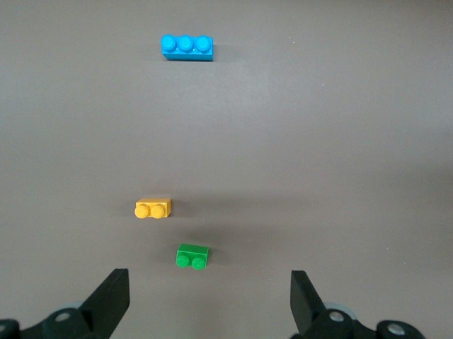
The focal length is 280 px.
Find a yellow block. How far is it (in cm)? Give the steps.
Pixel: (158, 208)
Opposite edges: (135, 208), (170, 208)
Size in the image = 170 - 135 = 35 px
Physical size ≈ 6.8 cm
Distance = focal length × physical size / size in the image = 280 × 6.8 / 35 = 54.4 cm
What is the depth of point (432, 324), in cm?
62.6
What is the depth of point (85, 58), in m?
0.54
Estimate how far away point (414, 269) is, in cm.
60.7
